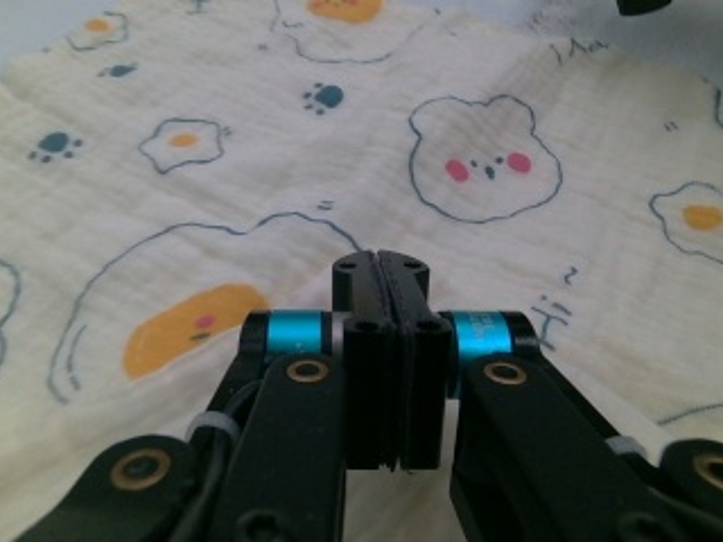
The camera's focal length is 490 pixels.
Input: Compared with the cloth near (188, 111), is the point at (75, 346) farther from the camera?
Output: No
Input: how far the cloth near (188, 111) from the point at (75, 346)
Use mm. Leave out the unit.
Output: 99
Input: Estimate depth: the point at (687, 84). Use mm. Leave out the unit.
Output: 198
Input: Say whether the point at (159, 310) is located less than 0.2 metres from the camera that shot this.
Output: Yes
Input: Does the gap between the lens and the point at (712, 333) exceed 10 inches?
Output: No
